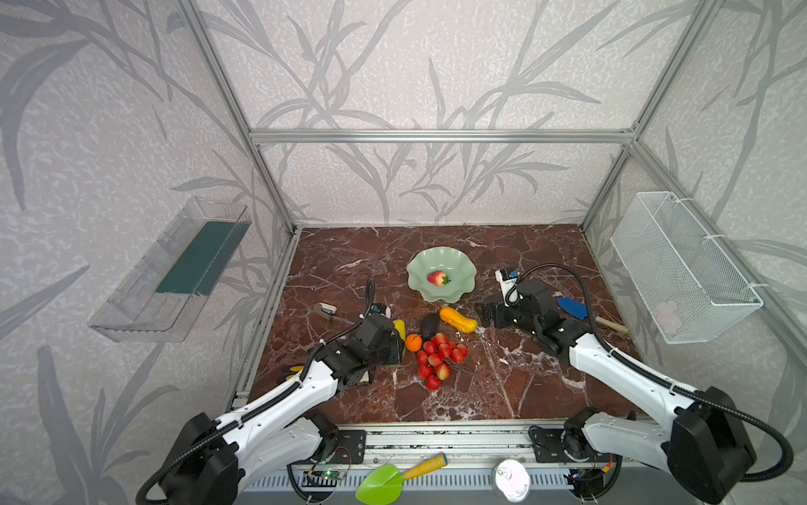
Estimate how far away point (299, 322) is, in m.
0.976
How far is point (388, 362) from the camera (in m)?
0.737
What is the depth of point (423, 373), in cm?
84.2
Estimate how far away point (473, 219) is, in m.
1.268
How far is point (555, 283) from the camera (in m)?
1.069
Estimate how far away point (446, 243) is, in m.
1.184
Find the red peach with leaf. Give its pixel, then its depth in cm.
(439, 279), 102.9 cm
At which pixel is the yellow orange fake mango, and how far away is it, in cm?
(467, 325), 92.4 cm
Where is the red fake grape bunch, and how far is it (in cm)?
(437, 355), 83.9 cm
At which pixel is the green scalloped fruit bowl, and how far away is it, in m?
(457, 266), 1.083 m
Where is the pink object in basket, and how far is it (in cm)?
(666, 313), 75.2 cm
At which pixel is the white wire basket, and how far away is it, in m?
(675, 285), 0.813 m
